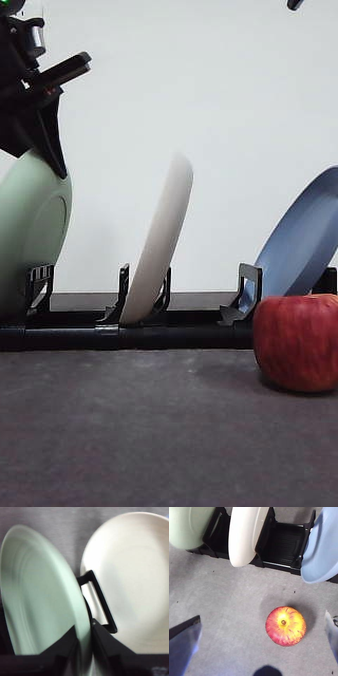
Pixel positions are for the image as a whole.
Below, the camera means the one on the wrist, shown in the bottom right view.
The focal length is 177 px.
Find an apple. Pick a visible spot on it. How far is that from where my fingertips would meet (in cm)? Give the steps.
Where the fingertips would meet: at (264, 620), depth ≈ 13.4 cm
Apple: at (285, 626), depth ≈ 30.8 cm
Ahead = object depth − fingertip depth = 30.8 − 13.4 = 17.4 cm
Right of the fingertips ≈ 3.6 cm
Down from the fingertips ≈ 4.3 cm
Total distance = √(ahead² + right² + down²) = √(17.4² + 3.6² + 4.3²) = 18.3 cm
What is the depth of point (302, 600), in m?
0.37
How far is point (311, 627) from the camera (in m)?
0.35
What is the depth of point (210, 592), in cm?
44.2
